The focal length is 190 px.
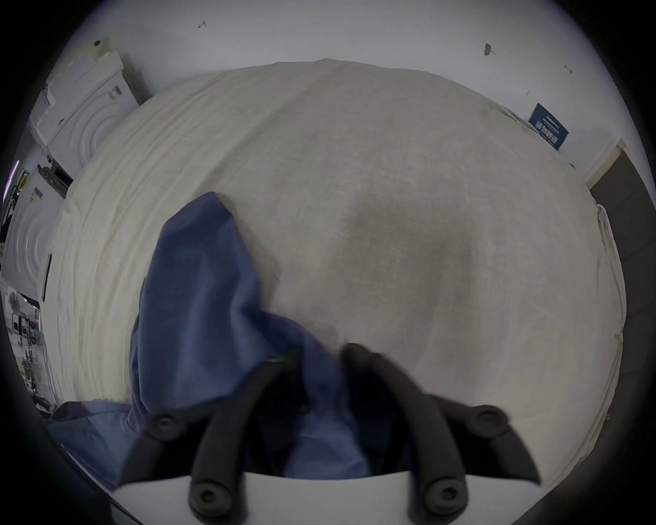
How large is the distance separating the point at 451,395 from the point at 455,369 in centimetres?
1.7

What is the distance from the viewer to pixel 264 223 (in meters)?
0.13

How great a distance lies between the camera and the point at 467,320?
10.6cm

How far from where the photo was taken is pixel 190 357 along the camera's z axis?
0.324 feet

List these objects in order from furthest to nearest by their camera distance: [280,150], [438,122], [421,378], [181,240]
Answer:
[438,122]
[280,150]
[181,240]
[421,378]

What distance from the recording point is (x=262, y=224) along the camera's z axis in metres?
0.13

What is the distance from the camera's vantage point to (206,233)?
131 mm

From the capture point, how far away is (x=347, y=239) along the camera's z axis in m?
0.13

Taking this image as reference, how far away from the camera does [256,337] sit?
0.344 ft

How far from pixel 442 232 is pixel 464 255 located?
0.02m

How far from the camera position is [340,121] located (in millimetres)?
181

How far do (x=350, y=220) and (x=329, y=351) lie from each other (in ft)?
0.28

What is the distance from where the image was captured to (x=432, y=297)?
112 millimetres

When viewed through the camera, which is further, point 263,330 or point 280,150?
point 280,150

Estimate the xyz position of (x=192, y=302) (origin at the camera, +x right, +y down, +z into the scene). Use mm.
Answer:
(-97, 28, 115)

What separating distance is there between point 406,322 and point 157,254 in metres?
0.19

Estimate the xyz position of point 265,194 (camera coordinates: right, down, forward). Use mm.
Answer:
(-49, -54, 142)

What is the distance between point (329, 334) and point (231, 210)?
4.60 inches

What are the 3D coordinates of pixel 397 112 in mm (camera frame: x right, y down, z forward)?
(91, -198, 194)

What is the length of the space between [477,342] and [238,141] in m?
0.28

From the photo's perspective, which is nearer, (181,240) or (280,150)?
(181,240)

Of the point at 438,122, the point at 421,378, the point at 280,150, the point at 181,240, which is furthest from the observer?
the point at 438,122

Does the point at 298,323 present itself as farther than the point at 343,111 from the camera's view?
No
